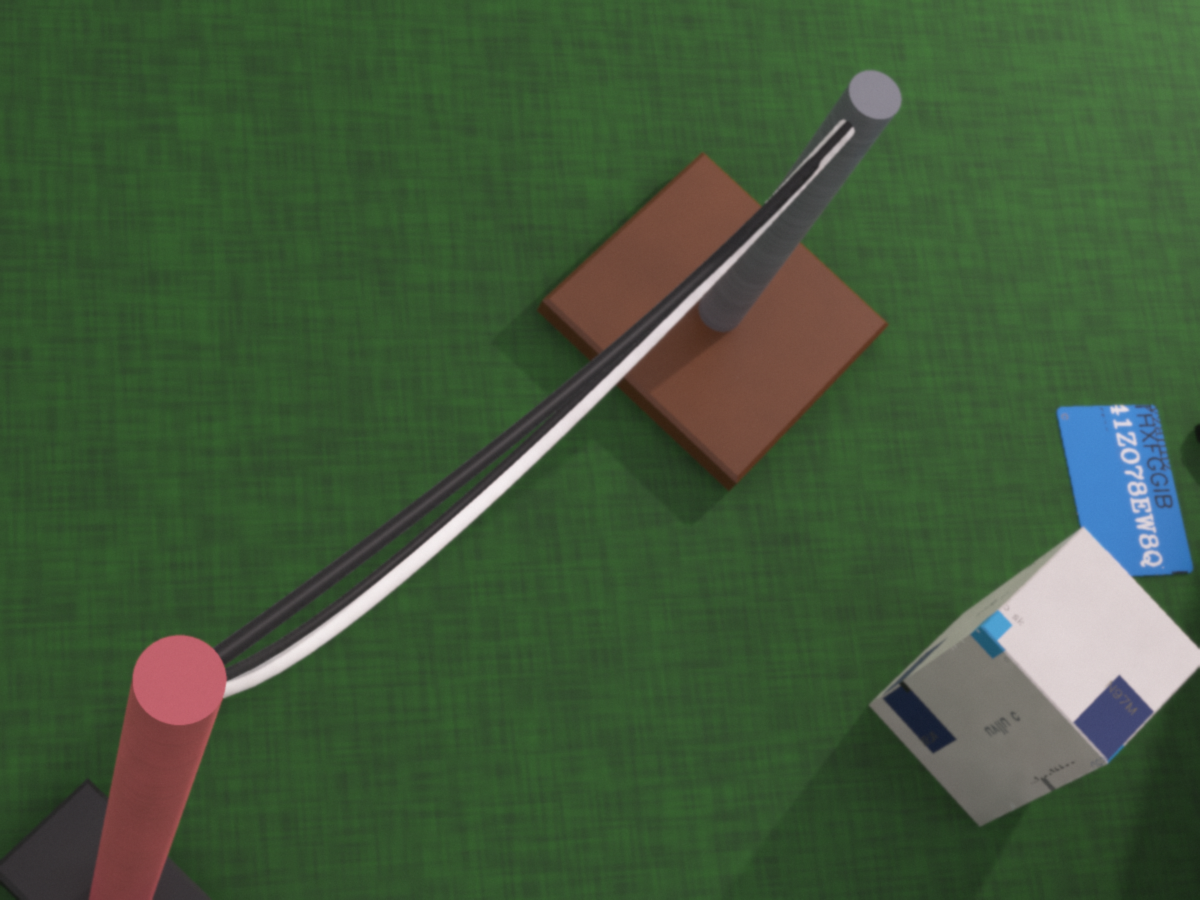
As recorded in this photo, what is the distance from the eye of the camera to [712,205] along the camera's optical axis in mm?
1015

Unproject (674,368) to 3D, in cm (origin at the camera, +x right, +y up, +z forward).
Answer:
(3.4, 3.7, 97.9)

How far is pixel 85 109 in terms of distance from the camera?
0.970 metres

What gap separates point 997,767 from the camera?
907 millimetres

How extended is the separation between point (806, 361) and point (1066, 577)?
185 mm

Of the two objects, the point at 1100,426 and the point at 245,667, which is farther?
the point at 1100,426

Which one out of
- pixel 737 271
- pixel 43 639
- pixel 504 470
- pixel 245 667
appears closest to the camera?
pixel 245 667

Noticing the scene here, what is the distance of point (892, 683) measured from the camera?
3.141 ft

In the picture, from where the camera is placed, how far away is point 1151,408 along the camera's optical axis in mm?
1053

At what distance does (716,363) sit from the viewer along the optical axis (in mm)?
986

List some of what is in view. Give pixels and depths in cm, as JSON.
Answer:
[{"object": "box", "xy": [1038, 680], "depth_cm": 84.5}]

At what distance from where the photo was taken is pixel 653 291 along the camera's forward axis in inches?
39.02

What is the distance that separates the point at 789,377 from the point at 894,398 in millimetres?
59

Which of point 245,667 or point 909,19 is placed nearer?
point 245,667

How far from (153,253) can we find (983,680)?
403 mm

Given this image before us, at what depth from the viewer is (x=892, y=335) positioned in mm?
1032

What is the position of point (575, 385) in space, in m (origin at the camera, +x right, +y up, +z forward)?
(-0.008, 0.022, 0.743)

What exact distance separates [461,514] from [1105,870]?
0.369m
